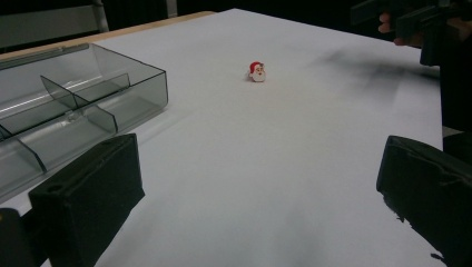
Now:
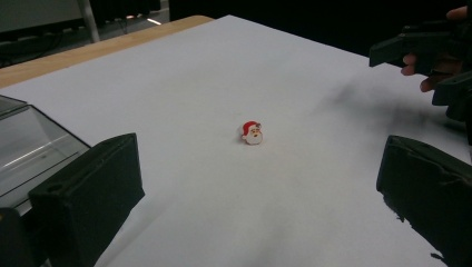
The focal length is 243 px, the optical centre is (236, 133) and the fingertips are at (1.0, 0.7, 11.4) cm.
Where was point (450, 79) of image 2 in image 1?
[407, 15]
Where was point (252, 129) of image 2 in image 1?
[257, 68]
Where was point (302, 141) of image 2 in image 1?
[298, 82]
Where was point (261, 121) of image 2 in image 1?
[264, 63]
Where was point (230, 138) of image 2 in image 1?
[239, 78]
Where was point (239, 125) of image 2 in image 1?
[247, 66]
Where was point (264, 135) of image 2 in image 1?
[267, 77]
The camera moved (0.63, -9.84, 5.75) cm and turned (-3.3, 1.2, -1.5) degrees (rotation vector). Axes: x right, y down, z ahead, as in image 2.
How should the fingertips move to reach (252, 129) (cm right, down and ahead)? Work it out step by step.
Same point in image 1: (257, 68)
Lens distortion: small
Without the rotation = (257, 68) rotated by (3.3, -1.2, 1.5) degrees = (254, 53)
Parallax in y = 53 - 129 = -76 px
Pixels from centre = 53 - 133 = -80 px
Depth = (focal length × move down - pixels from centre × move ahead) / parallax = (243 × (-9.84) - (-80) × 5.75) / (-76) = (-2391.12 - (-460)) / (-76) = -1931.12 / (-76) = 25.4 cm
Right of the camera = (x - centre x) × depth / focal length = (252 - 236) × 25.4 / 243 = 1.7 cm
Down from the camera = (y - centre y) × depth / focal length = (129 - 133) × 25.4 / 243 = -0.4 cm
Offset = (right, down, depth) - fingertips = (1.7, -0.4, 25.4) - (1.0, 0.7, 11.4) = (0.7, -1.1, 14.0) cm
Would closing now pinch that exact spot? no
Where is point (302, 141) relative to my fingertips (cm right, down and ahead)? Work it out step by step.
Same point in image 1: (298, 82)
Lens distortion: small
Without the rotation = (298, 82) rotated by (3.3, -1.2, 1.5) degrees = (295, 69)
Parallax in y = 69 - 141 = -72 px
Pixels from centre = 69 - 133 = -64 px
Depth = (focal length × move down - pixels from centre × move ahead) / parallax = (243 × (-9.84) - (-64) × 5.75) / (-72) = (-2391.12 - (-368)) / (-72) = -2023.12 / (-72) = 28.1 cm
Right of the camera = (x - centre x) × depth / focal length = (302 - 236) × 28.1 / 243 = 7.6 cm
Down from the camera = (y - centre y) × depth / focal length = (141 - 133) × 28.1 / 243 = 0.9 cm
Offset = (right, down, depth) - fingertips = (7.6, 0.9, 28.1) - (1.0, 0.7, 11.4) = (6.6, 0.2, 16.7) cm
Would closing now pinch that exact spot? no
